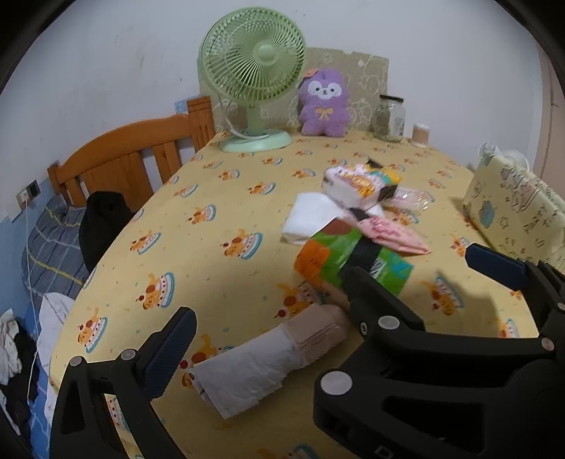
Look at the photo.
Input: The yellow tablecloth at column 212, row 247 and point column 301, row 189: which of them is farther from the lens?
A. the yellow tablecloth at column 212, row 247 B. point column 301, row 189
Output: B
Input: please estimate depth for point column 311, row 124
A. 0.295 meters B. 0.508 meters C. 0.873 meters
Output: B
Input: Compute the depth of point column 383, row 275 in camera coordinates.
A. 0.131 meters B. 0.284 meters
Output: A
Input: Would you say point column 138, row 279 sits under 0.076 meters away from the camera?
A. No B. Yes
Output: A
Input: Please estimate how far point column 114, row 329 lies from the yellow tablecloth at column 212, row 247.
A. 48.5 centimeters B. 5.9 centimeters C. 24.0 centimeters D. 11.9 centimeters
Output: D
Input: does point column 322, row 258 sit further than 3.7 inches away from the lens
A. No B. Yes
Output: B
